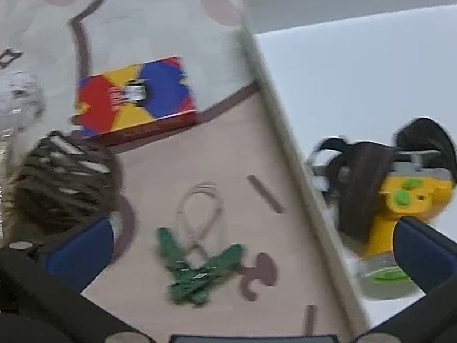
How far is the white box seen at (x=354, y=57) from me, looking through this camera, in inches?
15.0 in.
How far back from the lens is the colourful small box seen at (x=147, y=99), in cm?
32.7 cm.
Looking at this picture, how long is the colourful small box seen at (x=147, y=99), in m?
0.094 m.
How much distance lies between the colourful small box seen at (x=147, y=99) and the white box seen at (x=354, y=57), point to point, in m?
0.187 m.
